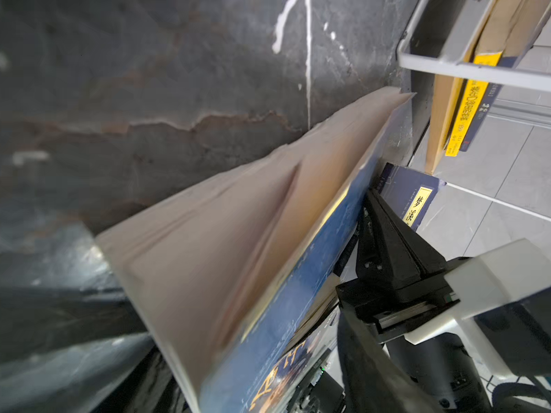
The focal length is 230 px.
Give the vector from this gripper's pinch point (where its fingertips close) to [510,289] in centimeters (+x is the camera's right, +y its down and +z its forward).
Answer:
(10.6, -1.3, 1.0)

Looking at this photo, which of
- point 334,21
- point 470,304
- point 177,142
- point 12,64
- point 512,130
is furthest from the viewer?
point 512,130

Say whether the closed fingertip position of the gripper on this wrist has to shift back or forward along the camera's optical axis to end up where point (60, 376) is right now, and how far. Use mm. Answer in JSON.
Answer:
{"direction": "back", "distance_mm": 33}

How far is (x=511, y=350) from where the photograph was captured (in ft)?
0.358

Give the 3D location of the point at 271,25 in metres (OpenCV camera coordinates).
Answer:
(-0.001, -0.051, 0.067)

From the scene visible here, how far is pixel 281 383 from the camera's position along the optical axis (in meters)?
0.226

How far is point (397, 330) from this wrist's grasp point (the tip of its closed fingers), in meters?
0.120

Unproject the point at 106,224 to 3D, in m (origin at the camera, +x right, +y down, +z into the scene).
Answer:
(-0.041, 0.004, 0.055)

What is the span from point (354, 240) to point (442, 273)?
3.49 inches

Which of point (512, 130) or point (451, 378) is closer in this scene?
point (451, 378)

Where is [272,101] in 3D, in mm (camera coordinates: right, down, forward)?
(-1, -35, 81)

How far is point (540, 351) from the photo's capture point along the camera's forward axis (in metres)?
0.100

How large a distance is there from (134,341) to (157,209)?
0.047 metres

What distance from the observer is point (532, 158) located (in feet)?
2.115

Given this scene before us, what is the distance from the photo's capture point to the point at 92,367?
0.069m

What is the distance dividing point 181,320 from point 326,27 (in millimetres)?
109

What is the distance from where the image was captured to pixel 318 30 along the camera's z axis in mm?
85

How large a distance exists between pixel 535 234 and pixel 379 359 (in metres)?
0.850

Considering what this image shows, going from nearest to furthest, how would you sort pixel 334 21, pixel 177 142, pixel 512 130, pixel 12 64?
1. pixel 12 64
2. pixel 177 142
3. pixel 334 21
4. pixel 512 130

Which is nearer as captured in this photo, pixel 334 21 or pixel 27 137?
pixel 27 137

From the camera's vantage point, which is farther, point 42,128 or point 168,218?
point 168,218

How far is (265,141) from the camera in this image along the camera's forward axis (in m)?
0.087

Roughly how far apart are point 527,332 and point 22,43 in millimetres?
174

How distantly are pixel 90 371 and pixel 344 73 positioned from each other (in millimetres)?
146

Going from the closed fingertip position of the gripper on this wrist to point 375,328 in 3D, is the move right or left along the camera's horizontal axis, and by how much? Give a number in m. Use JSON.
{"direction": "right", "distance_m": 0.076}

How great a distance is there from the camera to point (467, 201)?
702 mm

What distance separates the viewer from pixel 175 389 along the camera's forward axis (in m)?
0.074
